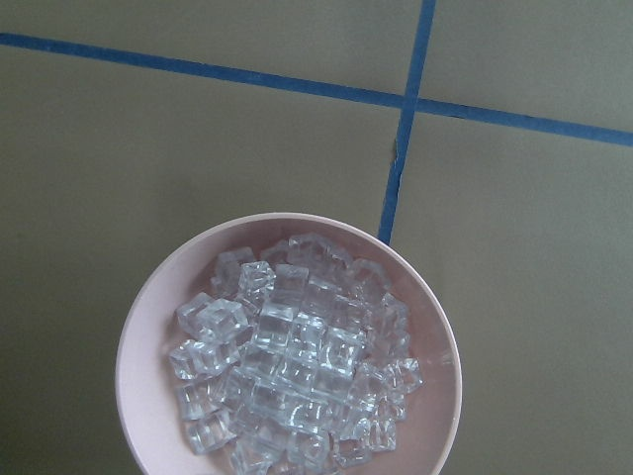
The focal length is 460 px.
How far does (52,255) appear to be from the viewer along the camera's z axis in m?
0.37

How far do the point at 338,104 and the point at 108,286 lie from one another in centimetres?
23.6

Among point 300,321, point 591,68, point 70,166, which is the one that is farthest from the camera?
point 70,166

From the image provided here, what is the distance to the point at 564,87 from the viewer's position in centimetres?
34.3

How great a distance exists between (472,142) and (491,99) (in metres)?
0.04

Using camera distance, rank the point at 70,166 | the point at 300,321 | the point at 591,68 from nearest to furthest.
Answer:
the point at 300,321
the point at 591,68
the point at 70,166

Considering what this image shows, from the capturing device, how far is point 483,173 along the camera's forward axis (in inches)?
13.77

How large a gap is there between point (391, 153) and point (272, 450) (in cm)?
23.1

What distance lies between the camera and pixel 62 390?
1.241ft

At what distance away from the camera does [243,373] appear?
30.7 cm

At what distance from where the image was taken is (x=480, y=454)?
14.13 inches

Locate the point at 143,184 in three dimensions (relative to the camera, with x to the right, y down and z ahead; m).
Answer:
(-0.139, -0.041, 0.367)

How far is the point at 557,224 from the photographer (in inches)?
13.71

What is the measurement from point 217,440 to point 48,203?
9.15 inches

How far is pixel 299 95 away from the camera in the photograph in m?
0.36

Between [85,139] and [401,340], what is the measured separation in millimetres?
292

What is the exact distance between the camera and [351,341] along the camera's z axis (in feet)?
0.98

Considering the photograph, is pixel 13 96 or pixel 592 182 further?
pixel 13 96

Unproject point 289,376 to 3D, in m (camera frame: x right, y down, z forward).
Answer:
(-0.019, 0.093, 0.303)

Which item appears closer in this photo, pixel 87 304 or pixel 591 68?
pixel 591 68

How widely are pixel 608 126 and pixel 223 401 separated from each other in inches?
13.64

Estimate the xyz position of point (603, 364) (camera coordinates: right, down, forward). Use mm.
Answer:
(220, 99, 351)

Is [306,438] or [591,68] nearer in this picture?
[306,438]
